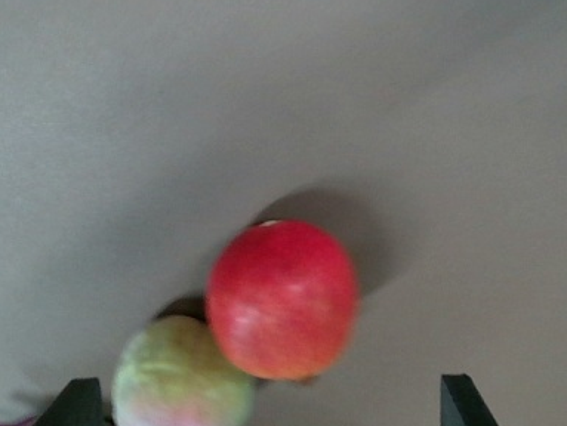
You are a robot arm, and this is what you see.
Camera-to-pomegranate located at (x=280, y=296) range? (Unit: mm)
272 millimetres
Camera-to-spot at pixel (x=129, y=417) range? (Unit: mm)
320 millimetres
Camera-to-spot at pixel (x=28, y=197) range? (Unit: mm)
331 millimetres
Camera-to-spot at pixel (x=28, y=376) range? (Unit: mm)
387 millimetres
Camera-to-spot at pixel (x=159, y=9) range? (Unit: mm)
279 millimetres
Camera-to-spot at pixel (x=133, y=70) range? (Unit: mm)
293 millimetres
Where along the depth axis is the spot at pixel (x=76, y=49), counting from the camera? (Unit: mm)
291 millimetres
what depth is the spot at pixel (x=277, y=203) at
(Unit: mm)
318 millimetres
